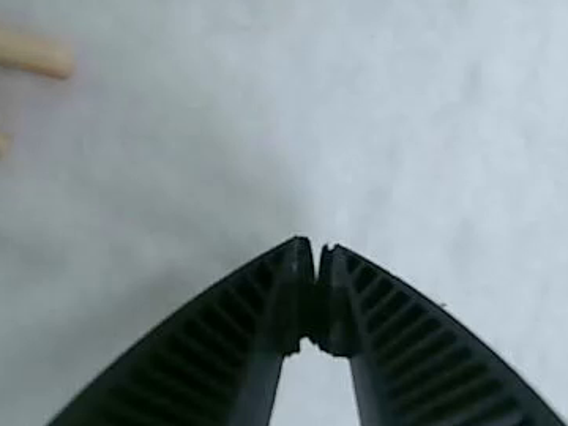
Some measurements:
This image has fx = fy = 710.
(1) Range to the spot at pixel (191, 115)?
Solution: The distance from the camera to the spot at pixel (191, 115) is 6.2 inches.
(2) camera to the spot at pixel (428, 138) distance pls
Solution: The spot at pixel (428, 138) appears at a camera distance of 6.7 inches.
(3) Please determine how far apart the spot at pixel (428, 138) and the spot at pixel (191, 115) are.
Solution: A straight line from the spot at pixel (428, 138) to the spot at pixel (191, 115) would be 2.2 inches long.
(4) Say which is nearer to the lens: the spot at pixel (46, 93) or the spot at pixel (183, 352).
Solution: Out of the spot at pixel (46, 93) and the spot at pixel (183, 352), closest to the camera is the spot at pixel (183, 352).
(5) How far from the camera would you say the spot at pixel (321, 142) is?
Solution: Seen from the camera, the spot at pixel (321, 142) lies at a depth of 6.5 inches.
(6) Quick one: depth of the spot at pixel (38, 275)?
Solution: From the lens, the spot at pixel (38, 275) is about 6.2 inches away.
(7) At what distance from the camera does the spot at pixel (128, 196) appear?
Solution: Measured from the camera, the spot at pixel (128, 196) is 6.2 inches away.
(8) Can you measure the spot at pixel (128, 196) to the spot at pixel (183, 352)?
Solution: The distance separating the spot at pixel (128, 196) and the spot at pixel (183, 352) is roughly 2.3 inches.
